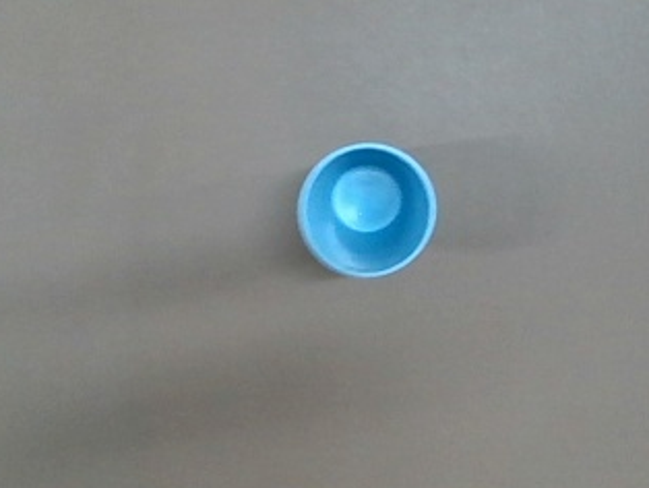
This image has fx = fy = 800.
How much distance separates the camera from the spot at pixel <277, 114>?
About 22 inches
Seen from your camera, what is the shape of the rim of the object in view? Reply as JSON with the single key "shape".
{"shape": "circle"}
How far from the camera would you say the spot at pixel <304, 110> is?
About 22 inches
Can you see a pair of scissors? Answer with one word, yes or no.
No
How far are the cup seen at <368, 207> and the spot at pixel <621, 484> from each other?
About 11 inches
Estimate how far from the lens the cup seen at <368, 207> is.
About 23 inches
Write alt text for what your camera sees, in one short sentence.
A blue cup seen from above on a plain grey surface.
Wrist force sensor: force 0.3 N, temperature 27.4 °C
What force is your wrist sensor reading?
My wrist sensor is reading a force of 0.3 N.
